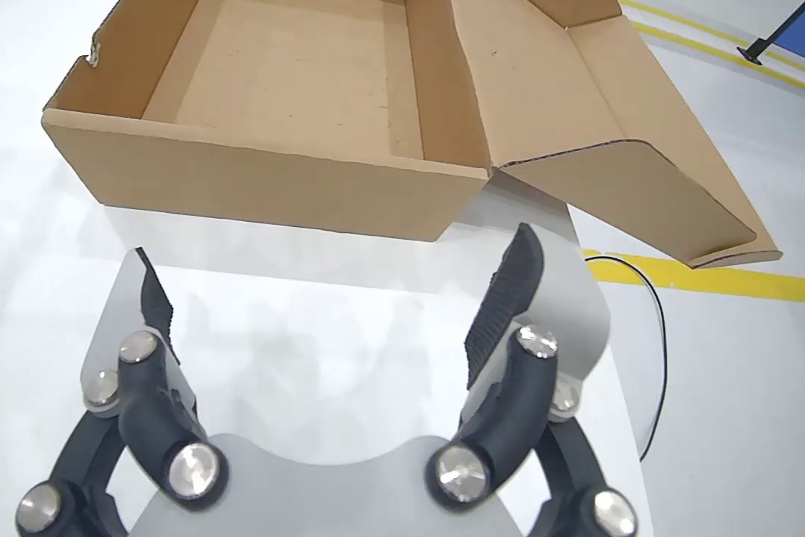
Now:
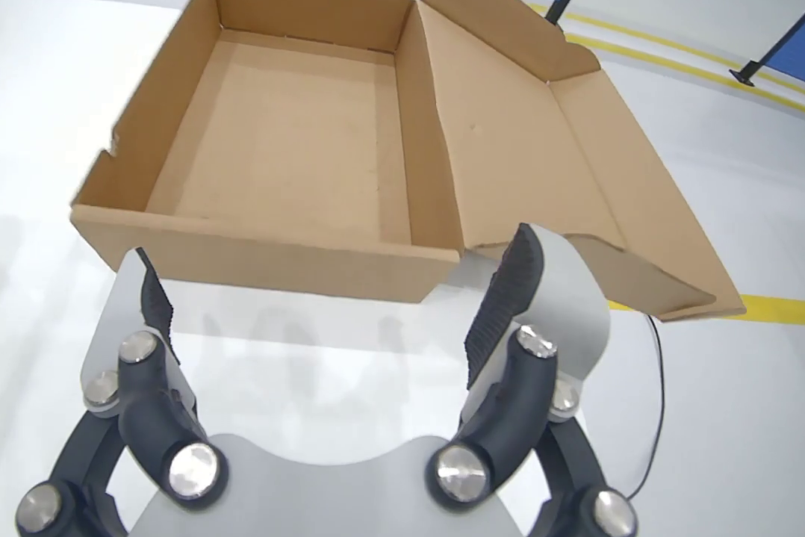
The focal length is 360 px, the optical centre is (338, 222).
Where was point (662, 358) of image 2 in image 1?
[665, 331]
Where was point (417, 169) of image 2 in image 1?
[432, 102]
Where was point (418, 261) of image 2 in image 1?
[441, 180]
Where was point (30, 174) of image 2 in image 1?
[8, 103]
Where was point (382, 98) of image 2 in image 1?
[392, 36]
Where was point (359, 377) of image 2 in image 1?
[372, 315]
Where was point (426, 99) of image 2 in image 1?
[442, 26]
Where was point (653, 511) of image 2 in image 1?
[655, 481]
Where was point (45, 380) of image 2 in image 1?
[20, 313]
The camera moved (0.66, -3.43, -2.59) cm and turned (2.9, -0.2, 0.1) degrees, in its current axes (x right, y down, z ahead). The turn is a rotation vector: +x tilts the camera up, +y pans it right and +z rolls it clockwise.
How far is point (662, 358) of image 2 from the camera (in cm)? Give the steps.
In image 1: (665, 331)
Lens distortion: too large to triangulate
Depth ≈ 96.6 cm
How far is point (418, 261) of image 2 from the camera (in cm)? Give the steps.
In image 1: (441, 180)
Lens distortion: small
Corrected for the turn = (441, 180) rotated by (-2.9, 0.2, -0.1) degrees = (442, 198)
Disparity in y = 198 − 261 = -63 px
Pixels from centre = 198 − 222 = -24 px
Depth = (focal length × move down − pixels from centre × move ahead) ÷ disparity = (360 × (-3.43) − (-24) × (-2.59)) ÷ (-63) = (-1234.8 − 62.16) ÷ (-63) = -1296.96 ÷ (-63) = 20.6 cm
